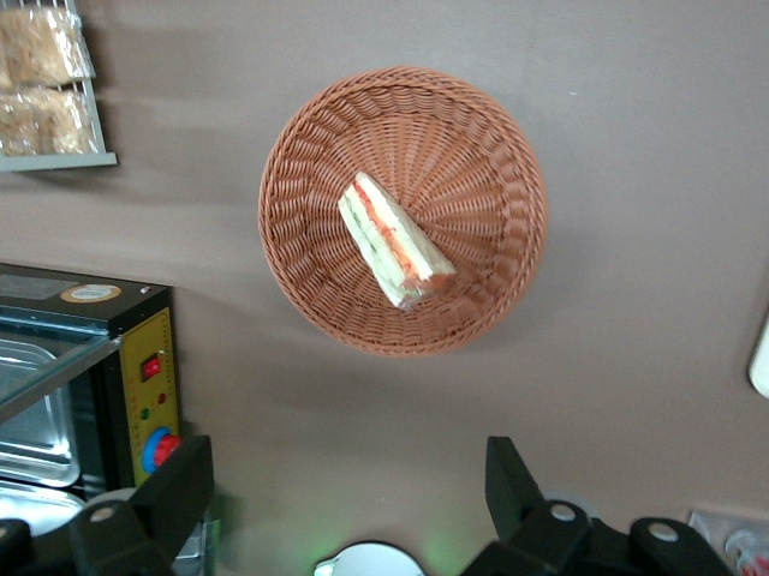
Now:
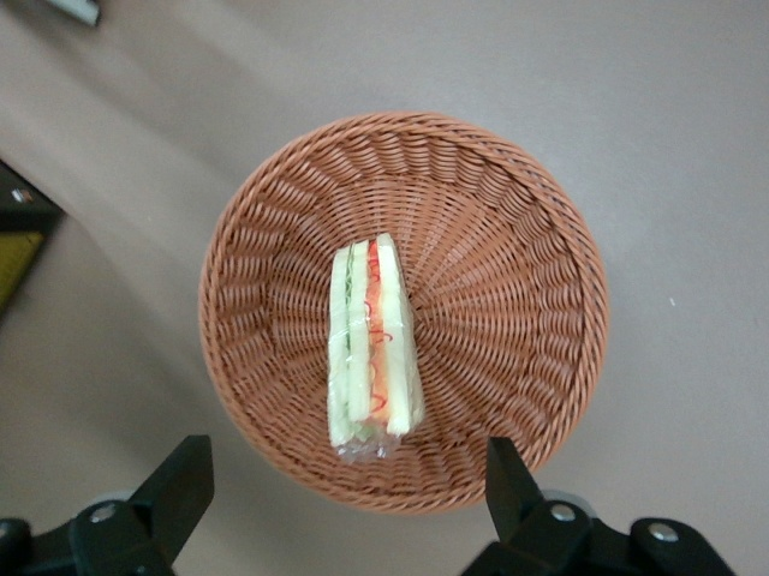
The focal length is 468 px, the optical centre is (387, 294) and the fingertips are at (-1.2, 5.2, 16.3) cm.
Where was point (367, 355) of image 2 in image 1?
[387, 247]
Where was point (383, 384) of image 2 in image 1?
[404, 256]
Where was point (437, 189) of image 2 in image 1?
[406, 118]
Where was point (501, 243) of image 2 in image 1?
[461, 145]
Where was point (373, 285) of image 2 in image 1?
[368, 207]
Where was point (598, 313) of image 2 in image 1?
[534, 177]
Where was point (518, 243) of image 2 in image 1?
[471, 142]
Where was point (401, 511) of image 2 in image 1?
[457, 344]
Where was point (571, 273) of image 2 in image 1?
[510, 154]
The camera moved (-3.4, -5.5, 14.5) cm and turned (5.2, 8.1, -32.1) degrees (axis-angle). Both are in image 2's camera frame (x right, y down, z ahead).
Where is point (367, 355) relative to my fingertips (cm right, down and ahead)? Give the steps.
Same point in image 1: (387, 247)
Lens distortion: small
Without the rotation = (387, 247) rotated by (-5.2, -8.1, 32.1) degrees = (337, 276)
Shift in y = 276 - 355 = -79 px
Pixels from centre = 276 - 294 = -18 px
Depth = (focal length × move down - pixels from centre × move ahead) / shift = (468 × (-5.5) - (-18) × 14.5) / (-79) = (-2574 - (-261)) / (-79) = -2313 / (-79) = 29.3 cm
Right of the camera = (x - centre x) × depth / focal length = (367 - 387) × 29.3 / 468 = -1.3 cm
Down from the camera = (y - centre y) × depth / focal length = (355 - 294) × 29.3 / 468 = 3.8 cm
From the fingertips = (right, down, depth) - fingertips = (-1.3, 3.8, 29.3) - (-1.2, 5.2, 16.3) = (-0.1, -1.4, 13.0) cm
Between the fingers? no
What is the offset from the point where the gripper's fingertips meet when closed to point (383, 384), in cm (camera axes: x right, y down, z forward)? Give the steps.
Same point in image 1: (404, 256)
Lens distortion: small
Without the rotation = (404, 256) rotated by (-5.2, -8.1, 32.1) degrees = (347, 293)
Shift in y = 293 - 384 = -91 px
Pixels from centre = 293 - 294 = -1 px
Depth = (focal length × move down - pixels from centre × move ahead) / shift = (468 × (-5.5) - (-1) × 14.5) / (-91) = (-2574 - (-14.5)) / (-91) = -2559.5 / (-91) = 28.1 cm
Right of the camera = (x - centre x) × depth / focal length = (383 - 387) × 28.1 / 468 = -0.2 cm
Down from the camera = (y - centre y) × depth / focal length = (384 - 294) × 28.1 / 468 = 5.4 cm
From the fingertips = (right, down, depth) - fingertips = (-0.2, 5.4, 28.1) - (-1.2, 5.2, 16.3) = (1.0, 0.2, 11.8) cm
Between the fingers? no
